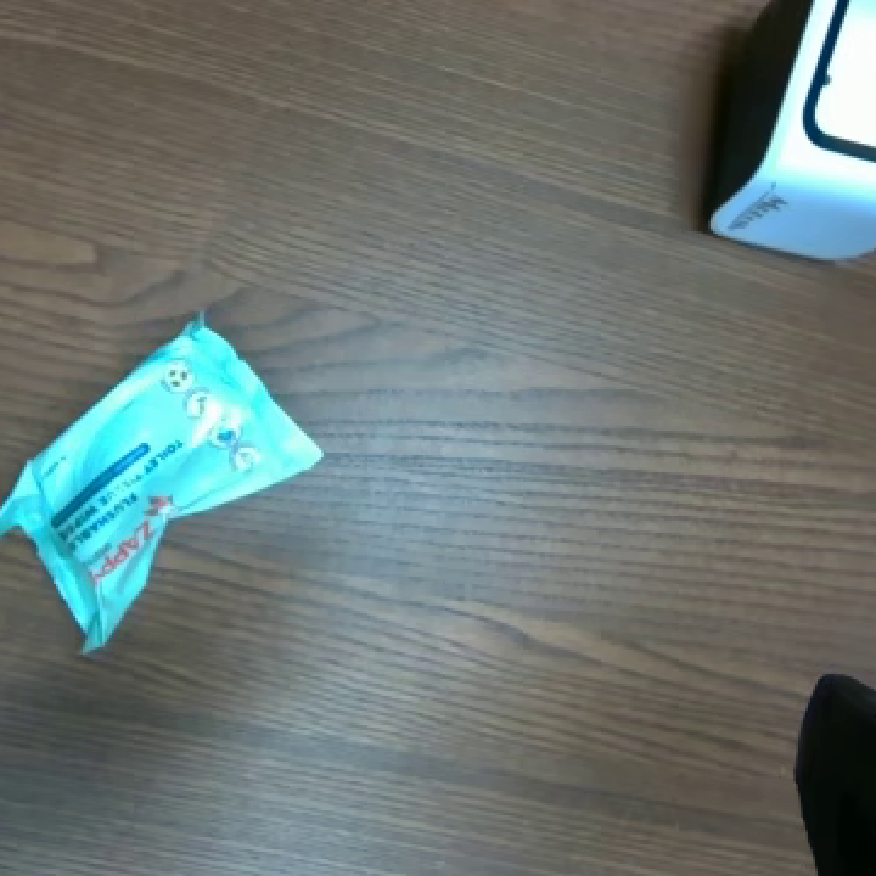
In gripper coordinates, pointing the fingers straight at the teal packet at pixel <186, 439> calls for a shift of 8 cm to the left and 7 cm down.
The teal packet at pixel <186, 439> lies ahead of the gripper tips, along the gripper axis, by 22 cm.
